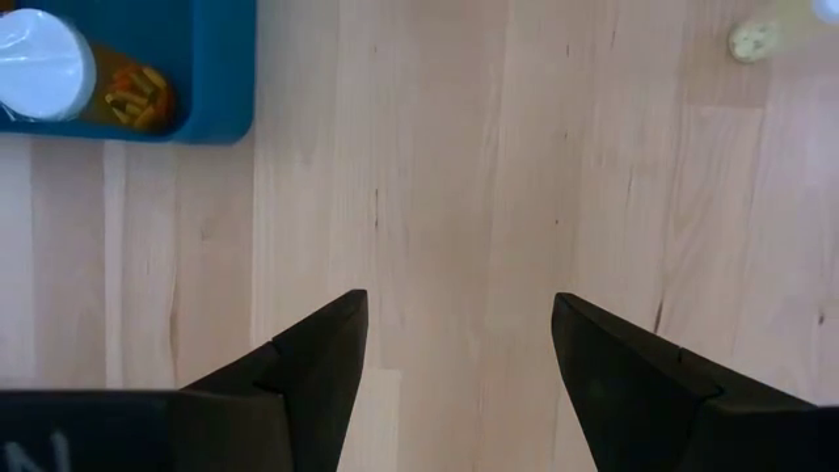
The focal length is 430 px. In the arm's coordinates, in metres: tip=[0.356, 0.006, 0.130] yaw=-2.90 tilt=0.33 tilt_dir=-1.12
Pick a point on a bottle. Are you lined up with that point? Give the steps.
Bottle: at (791, 21)
Spot straight below the gripper: (458, 267)
Offset right in the picture ≈ 0.148 m
Offset up in the picture ≈ 0.114 m
Picture right, in the arm's axes = (cos(yaw), sin(yaw)) = (cos(-2.90), sin(-2.90)) = (-0.971, -0.239)
Picture up, in the arm's axes = (-sin(yaw), cos(yaw)) = (0.239, -0.971)
Move = offset right * picture right + offset up * picture up = 0.148 * (-0.971, -0.239) + 0.114 * (0.239, -0.971) = (-0.116, -0.146) m
Target = tip + move = (0.356, 0.006) + (-0.116, -0.146) = (0.240, -0.140) m
Length of the move = sqrt((-0.116)^2 + (-0.146)^2) = 0.186 m
Lined up (within 0.02 m)? 0.186 >= 0.02, so no
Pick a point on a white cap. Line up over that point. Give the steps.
White cap: at (47, 64)
Spot straight below the gripper: (458, 267)
Offset right in the picture ≈ -0.177 m
Offset up in the picture ≈ 0.094 m
Picture right, in the arm's axes = (cos(yaw), sin(yaw)) = (cos(-2.90), sin(-2.90)) = (-0.971, -0.239)
Picture up, in the arm's axes = (-sin(yaw), cos(yaw)) = (0.239, -0.971)
Move = offset right * picture right + offset up * picture up = -0.177 * (-0.971, -0.239) + 0.094 * (0.239, -0.971) = (0.194, -0.049) m
Target = tip + move = (0.356, 0.006) + (0.194, -0.049) = (0.550, -0.043) m
Length of the move = sqrt(0.194^2 + (-0.049)^2) = 0.200 m
Lined up before the move (within 0.02 m)? 0.200 >= 0.02, so no
